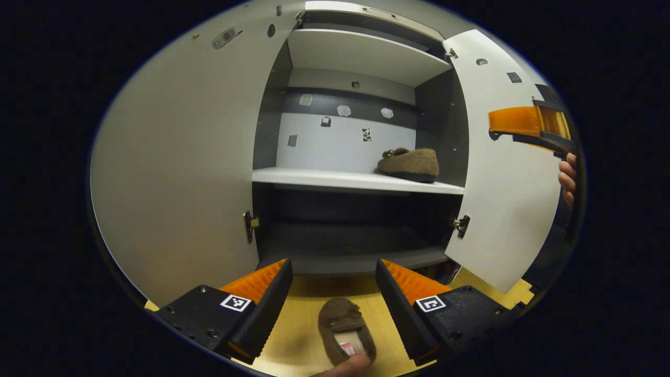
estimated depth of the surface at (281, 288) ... 0.11 meters
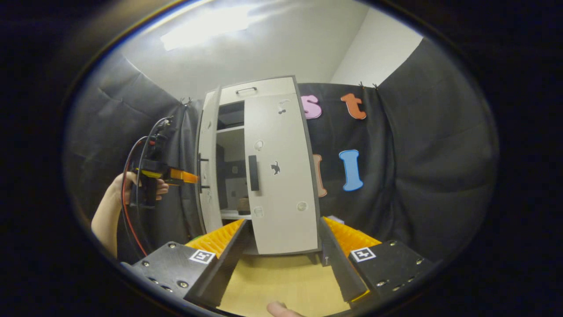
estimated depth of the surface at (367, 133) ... 0.91 meters
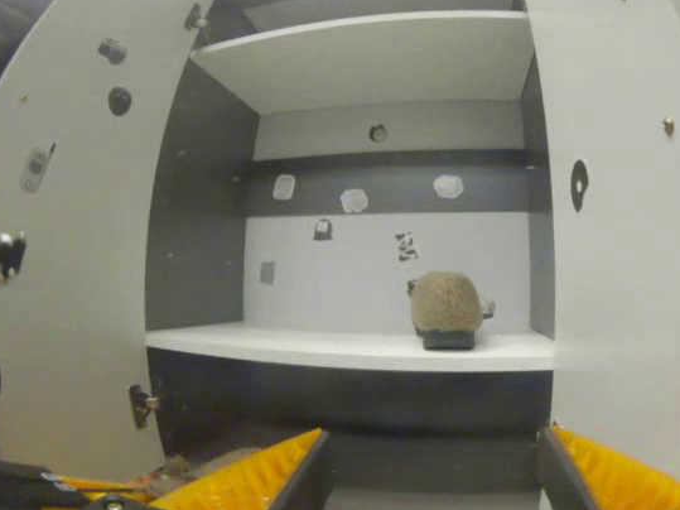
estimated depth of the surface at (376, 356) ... 0.38 meters
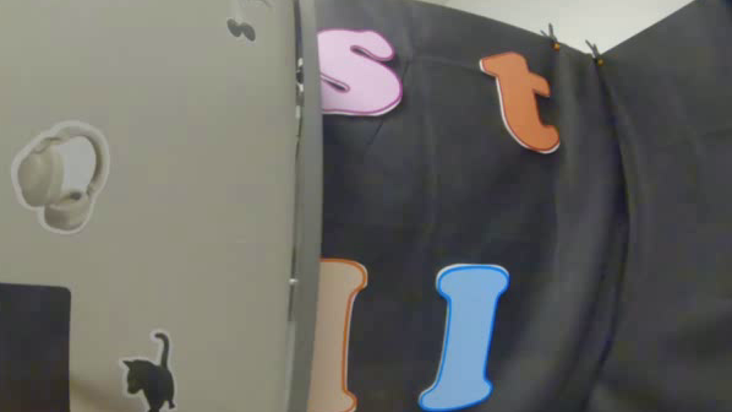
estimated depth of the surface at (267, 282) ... 0.26 meters
